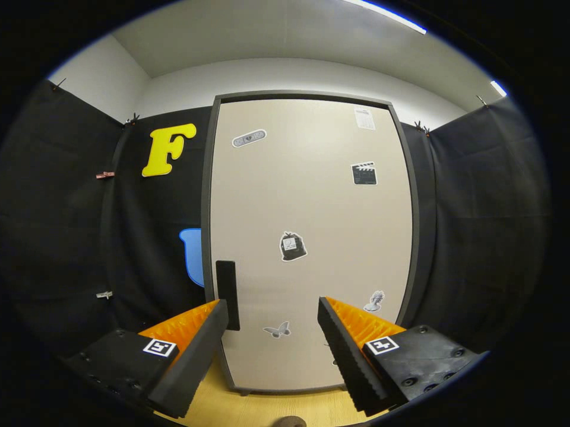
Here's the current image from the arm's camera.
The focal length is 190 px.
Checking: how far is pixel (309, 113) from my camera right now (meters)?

It's about 0.312m away.

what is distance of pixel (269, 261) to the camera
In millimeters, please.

About 295mm.

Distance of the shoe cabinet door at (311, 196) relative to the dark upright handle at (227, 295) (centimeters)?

Somewhere around 23.4cm.

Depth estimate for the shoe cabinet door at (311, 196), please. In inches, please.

That's 11.8in.

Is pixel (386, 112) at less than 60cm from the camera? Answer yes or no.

yes

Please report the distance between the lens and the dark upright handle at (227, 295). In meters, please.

The camera is 0.293m from the dark upright handle at (227, 295).

